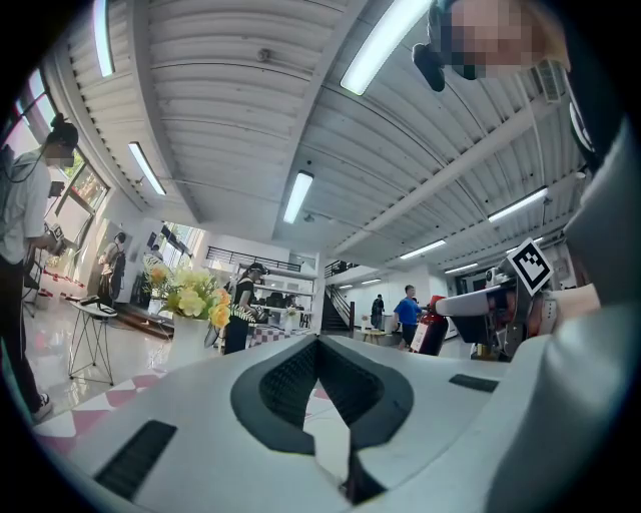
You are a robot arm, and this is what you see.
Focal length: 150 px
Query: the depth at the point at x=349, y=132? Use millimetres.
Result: 1486
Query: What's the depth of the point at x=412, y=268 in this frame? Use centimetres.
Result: 529.1
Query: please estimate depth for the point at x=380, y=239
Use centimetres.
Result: 389.6
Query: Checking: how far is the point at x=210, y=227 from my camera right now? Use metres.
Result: 3.429
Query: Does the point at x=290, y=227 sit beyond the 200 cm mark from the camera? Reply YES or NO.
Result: YES
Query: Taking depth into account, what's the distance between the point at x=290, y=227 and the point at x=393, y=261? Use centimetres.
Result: 369.0
